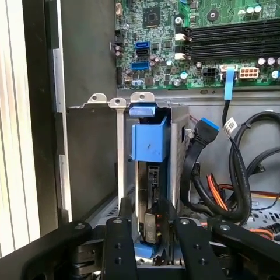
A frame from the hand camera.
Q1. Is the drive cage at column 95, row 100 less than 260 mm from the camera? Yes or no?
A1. Yes

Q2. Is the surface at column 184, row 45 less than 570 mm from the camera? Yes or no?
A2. Yes

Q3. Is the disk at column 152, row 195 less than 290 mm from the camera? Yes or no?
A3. Yes

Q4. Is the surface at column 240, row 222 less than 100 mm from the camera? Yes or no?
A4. No

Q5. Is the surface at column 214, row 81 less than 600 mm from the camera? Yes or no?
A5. Yes

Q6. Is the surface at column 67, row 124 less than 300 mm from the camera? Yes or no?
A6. Yes

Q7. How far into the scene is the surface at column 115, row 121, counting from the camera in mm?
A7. 328 mm

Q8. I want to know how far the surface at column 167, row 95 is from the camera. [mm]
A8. 307 mm

